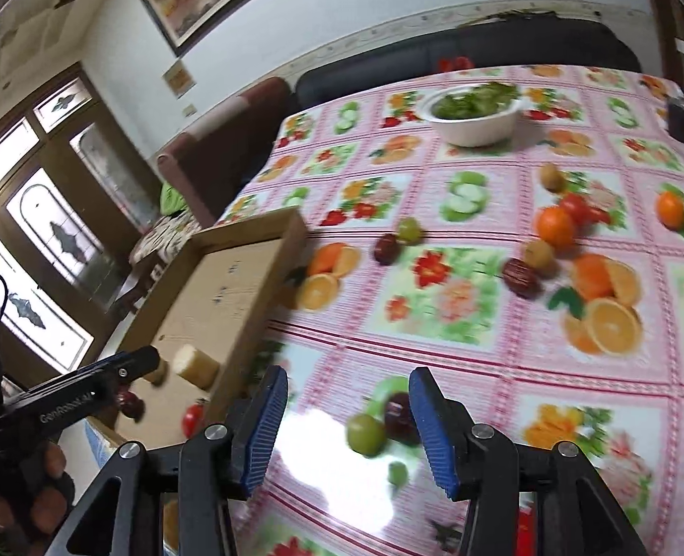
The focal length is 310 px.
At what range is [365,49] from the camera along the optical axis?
1.381 meters

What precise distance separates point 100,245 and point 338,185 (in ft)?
10.263

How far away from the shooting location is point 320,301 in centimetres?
27.3

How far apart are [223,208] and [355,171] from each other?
3.980ft

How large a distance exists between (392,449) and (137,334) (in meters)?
0.338

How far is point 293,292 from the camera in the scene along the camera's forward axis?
295 millimetres

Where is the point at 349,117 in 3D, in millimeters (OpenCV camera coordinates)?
(13, -304, 524)

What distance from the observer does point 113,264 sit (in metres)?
2.512

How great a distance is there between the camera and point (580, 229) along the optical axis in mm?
199

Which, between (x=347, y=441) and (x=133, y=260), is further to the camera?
(x=133, y=260)

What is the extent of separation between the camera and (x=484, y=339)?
0.598ft

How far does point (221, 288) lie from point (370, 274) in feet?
0.610

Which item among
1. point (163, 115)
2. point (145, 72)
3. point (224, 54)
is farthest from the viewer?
point (163, 115)

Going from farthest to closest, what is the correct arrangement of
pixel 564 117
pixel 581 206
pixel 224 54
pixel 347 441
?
pixel 224 54 → pixel 564 117 → pixel 581 206 → pixel 347 441

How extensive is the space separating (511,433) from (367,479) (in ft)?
0.285

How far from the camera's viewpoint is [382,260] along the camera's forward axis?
26.8 centimetres

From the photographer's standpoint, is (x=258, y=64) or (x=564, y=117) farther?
(x=258, y=64)

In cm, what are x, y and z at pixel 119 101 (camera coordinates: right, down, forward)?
(-237.7, -194.0, 221.9)

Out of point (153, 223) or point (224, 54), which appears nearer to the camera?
point (224, 54)

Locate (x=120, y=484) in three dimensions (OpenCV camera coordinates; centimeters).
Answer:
(-5.8, 5.2, 4.9)

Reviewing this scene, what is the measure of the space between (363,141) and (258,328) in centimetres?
36.9

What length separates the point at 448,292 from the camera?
0.221 m

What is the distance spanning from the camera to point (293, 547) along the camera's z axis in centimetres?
12.8
